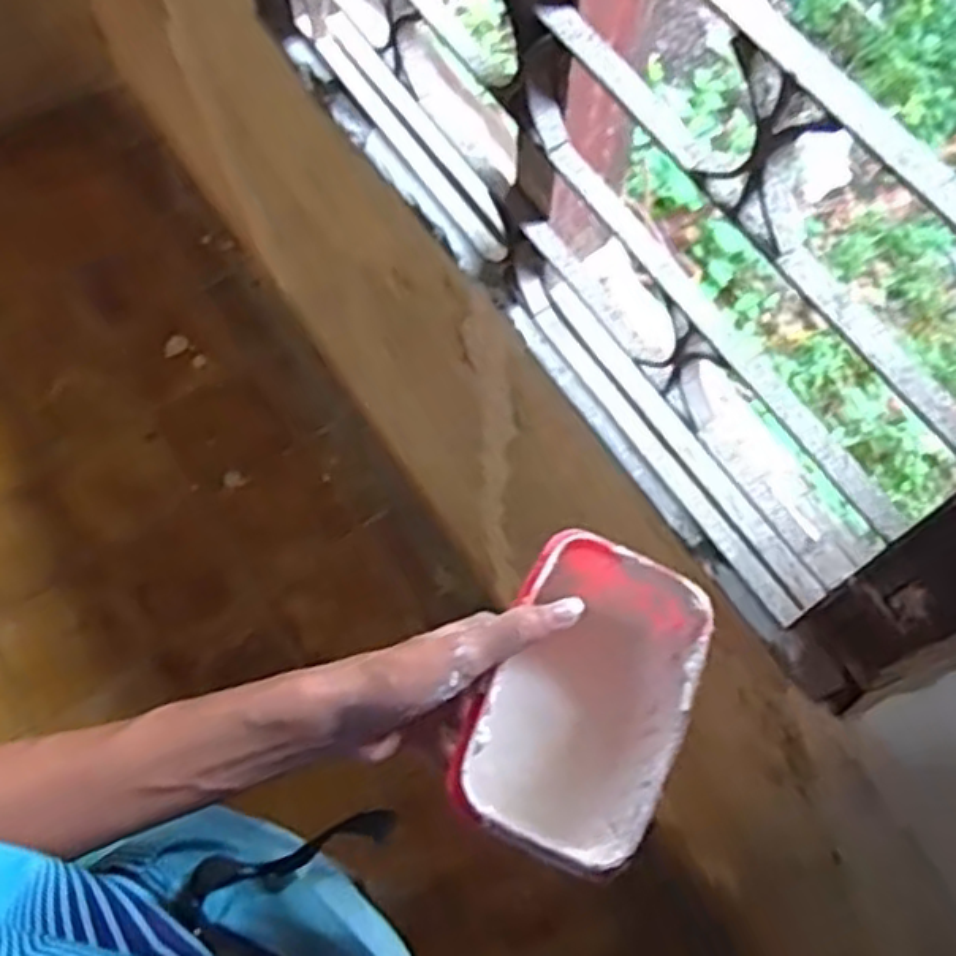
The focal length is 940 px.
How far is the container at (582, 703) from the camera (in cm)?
49.1
